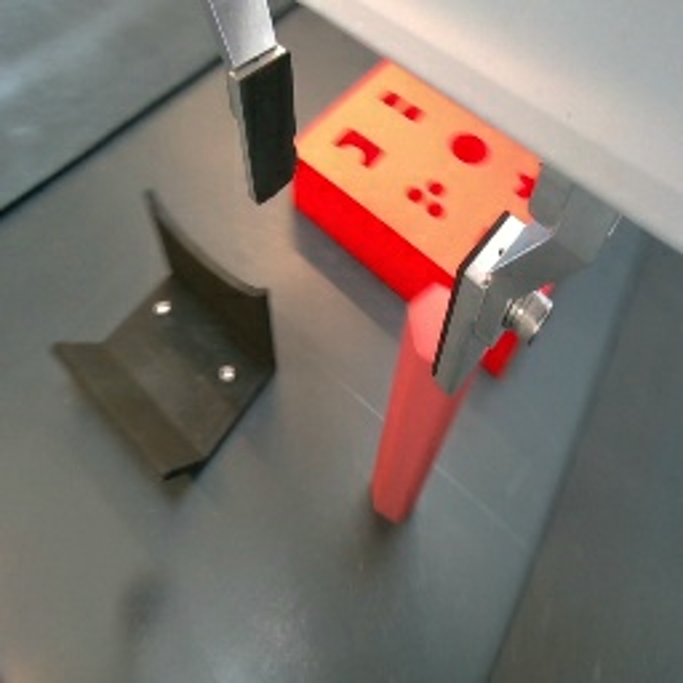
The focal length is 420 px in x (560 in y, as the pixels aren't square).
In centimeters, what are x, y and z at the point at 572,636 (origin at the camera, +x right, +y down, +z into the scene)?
(13.0, 12.1, 22.5)

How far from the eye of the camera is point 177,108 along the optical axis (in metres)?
0.47

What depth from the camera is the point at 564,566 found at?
251 mm

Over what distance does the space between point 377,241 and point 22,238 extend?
0.33 meters

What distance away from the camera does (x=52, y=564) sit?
0.866 feet

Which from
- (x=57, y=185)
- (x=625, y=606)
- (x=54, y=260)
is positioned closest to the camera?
(x=625, y=606)

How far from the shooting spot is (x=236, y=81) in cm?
13.8

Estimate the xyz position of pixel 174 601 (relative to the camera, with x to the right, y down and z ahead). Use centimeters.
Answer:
(-9.9, 12.2, 25.7)

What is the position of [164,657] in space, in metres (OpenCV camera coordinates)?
(-0.101, 0.141, 0.244)

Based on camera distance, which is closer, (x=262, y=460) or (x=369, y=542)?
(x=369, y=542)

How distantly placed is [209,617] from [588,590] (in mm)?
223

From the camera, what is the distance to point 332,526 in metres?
0.28

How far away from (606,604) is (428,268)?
0.20m

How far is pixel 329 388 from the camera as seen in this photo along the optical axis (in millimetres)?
325

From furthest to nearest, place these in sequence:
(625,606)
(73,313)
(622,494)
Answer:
(73,313), (622,494), (625,606)

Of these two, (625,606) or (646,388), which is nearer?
(625,606)

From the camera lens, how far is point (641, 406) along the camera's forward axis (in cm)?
28.7

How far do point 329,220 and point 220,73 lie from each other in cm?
24.4

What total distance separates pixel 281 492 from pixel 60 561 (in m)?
0.14

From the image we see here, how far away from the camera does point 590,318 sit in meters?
0.36

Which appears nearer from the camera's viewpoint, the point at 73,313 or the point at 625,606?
the point at 625,606

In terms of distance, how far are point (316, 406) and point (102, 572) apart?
162 mm

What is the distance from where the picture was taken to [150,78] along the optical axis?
466mm
